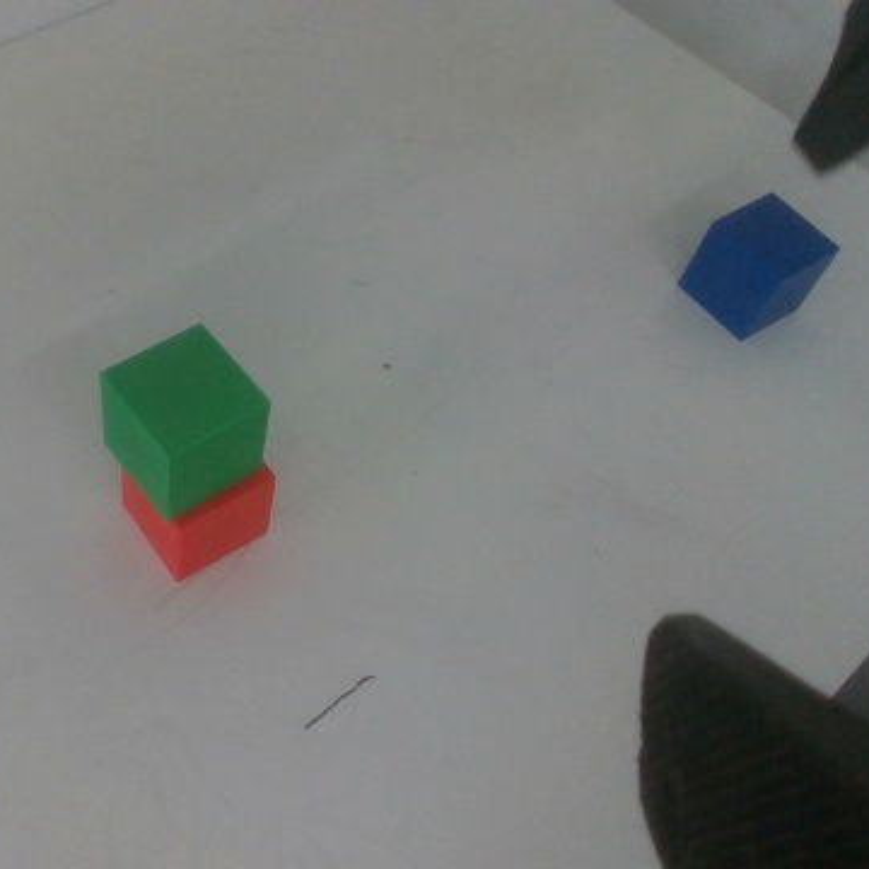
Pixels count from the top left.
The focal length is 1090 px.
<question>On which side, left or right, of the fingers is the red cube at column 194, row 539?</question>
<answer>Left!</answer>
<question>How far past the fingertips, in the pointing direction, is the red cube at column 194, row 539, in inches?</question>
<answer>13.4 inches in the pointing direction.</answer>
